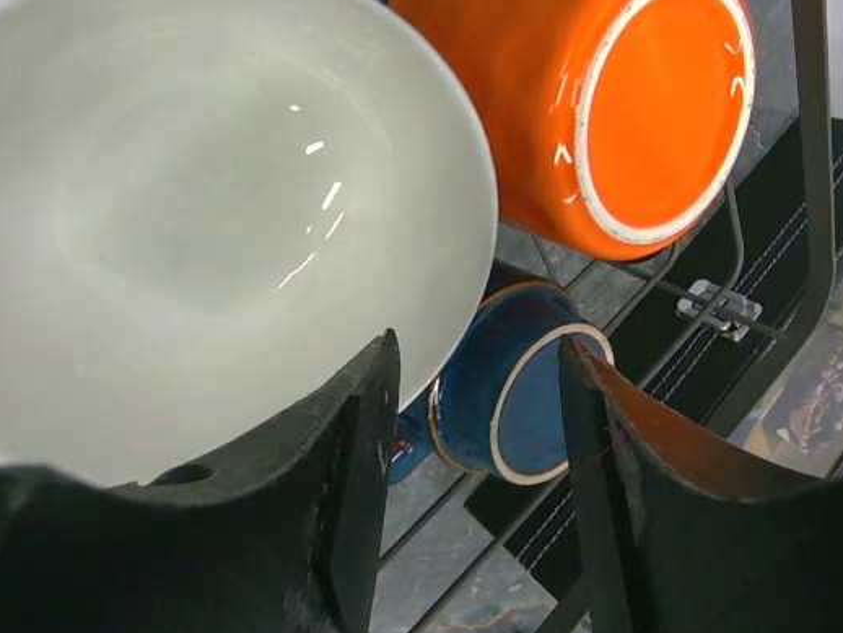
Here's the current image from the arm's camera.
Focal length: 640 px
Closer to the TCP: the dark blue mug at pixel column 495, row 402 or the rack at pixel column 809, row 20? Answer in a sentence. Checking the dark blue mug at pixel column 495, row 402 against the rack, the one nearer my gripper is the dark blue mug.
